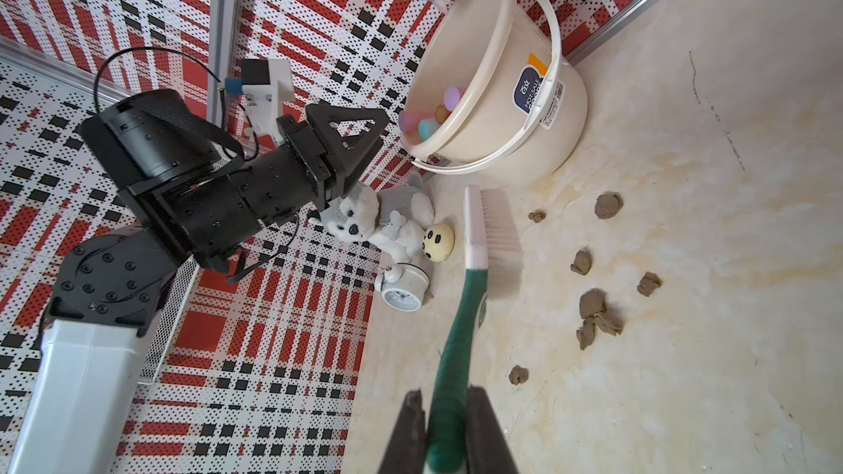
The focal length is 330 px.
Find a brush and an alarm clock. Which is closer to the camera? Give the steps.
Brush: pixel (493, 240), depth ≈ 16.6 cm
Alarm clock: pixel (402, 282), depth ≈ 57.8 cm
Comparison: 16.6 < 57.8
Closer to the camera: brush
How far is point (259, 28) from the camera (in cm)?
54.0
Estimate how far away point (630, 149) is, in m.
0.365
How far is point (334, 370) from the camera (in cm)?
80.7
